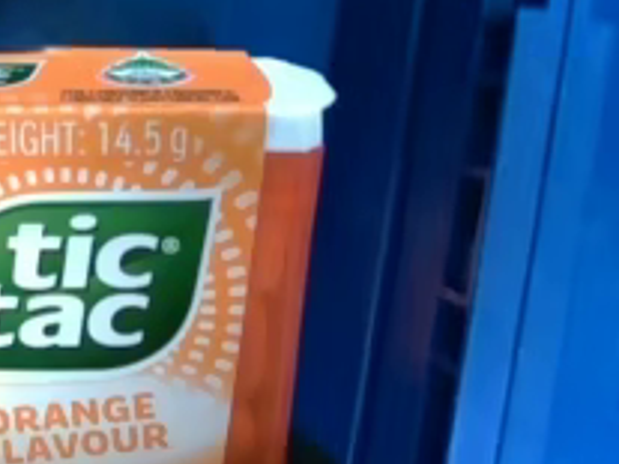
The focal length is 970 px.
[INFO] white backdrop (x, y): white backdrop not visible
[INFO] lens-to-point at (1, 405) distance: 0.07 metres
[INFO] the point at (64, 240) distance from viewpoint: 0.07 metres
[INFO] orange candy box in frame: yes
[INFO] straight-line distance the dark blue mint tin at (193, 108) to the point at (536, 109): not in the image
